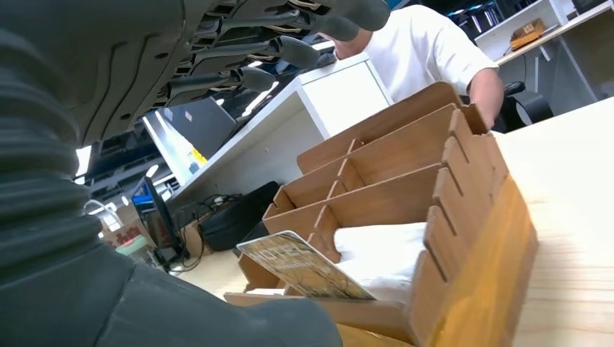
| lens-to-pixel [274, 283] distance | 304 millimetres. |
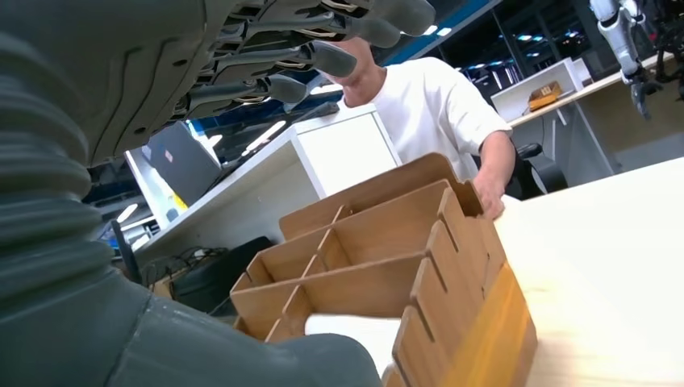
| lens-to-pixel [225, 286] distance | 756 millimetres. |
